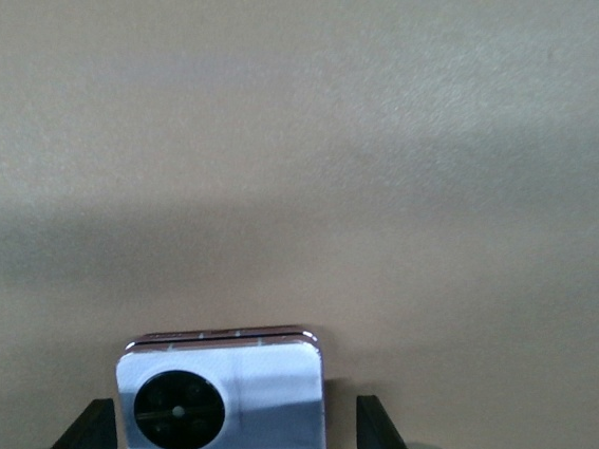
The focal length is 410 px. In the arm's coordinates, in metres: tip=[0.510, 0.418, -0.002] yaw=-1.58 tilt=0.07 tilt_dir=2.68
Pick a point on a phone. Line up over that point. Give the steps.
Phone: pixel (224, 423)
Going straight down, the gripper lands at: (236, 404)
Offset right in the image: about -0.003 m
Offset up in the image: about 0.004 m
Image right, in the arm's axes = (cos(yaw), sin(yaw)) = (cos(-1.58), sin(-1.58)) = (-0.009, -1.000)
Image up, in the arm's axes = (-sin(yaw), cos(yaw)) = (1.000, -0.009)
Move = offset right * image right + offset up * image up = -0.003 * (-0.009, -1.000) + 0.004 * (1.000, -0.009) = (0.004, 0.003) m
Goal = tip + move = (0.510, 0.418) + (0.004, 0.003) = (0.514, 0.421) m
Distance to move = sqrt(0.004^2 + 0.003^2) = 0.005 m
Lined up already (within 0.02 m)? 0.005 < 0.02, so yes
